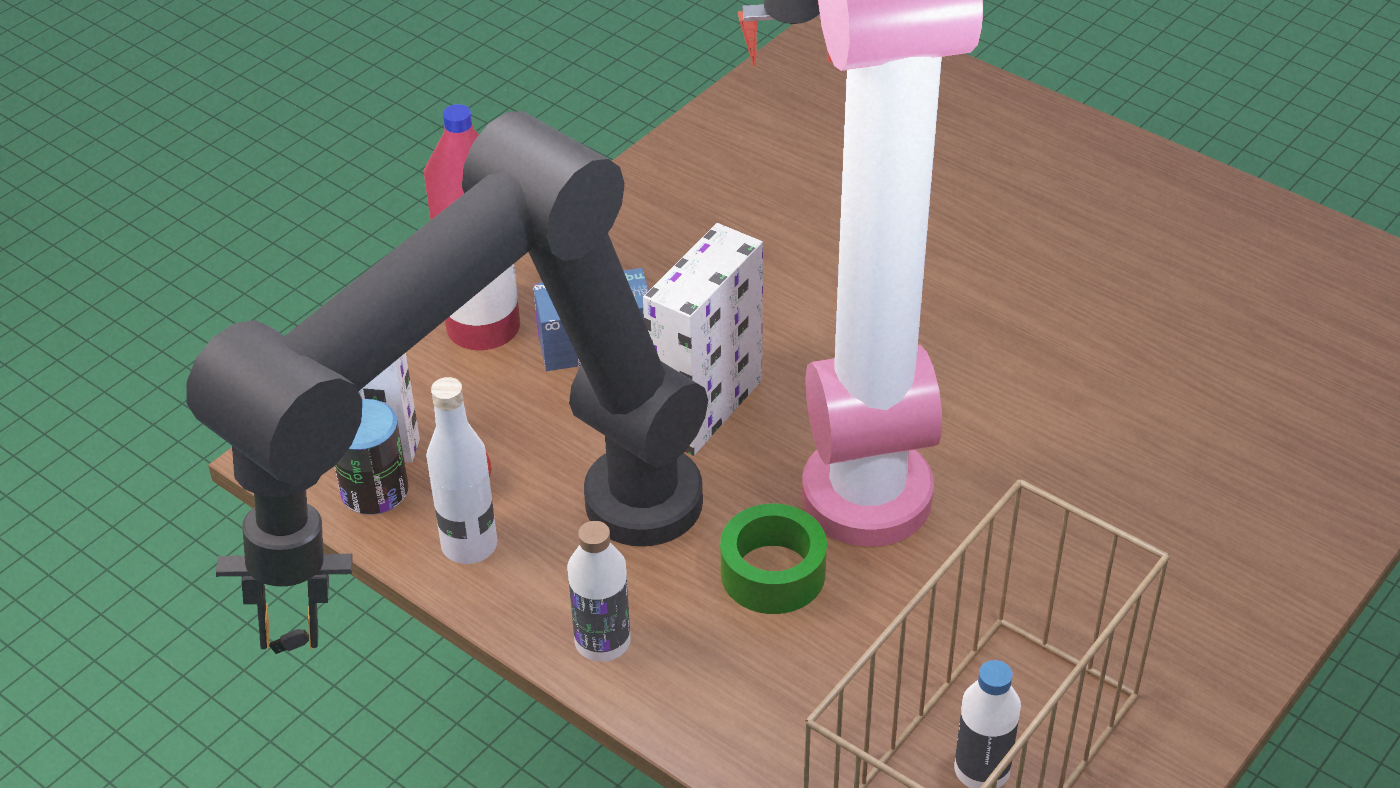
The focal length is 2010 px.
What's the distance to the bottle at column 459, row 479 from the camera position? Use a full sentence.
Judging by eye, the bottle at column 459, row 479 is 6.6 feet from the camera.
Estimate the camera's range to the can at column 373, row 463. Use a full sentence.
The estimated depth of the can at column 373, row 463 from the camera is 6.9 feet.
For this image, determine the depth of the surface at column 995, row 614. Use a full sentence.
From the lens, the surface at column 995, row 614 is about 6.8 feet away.
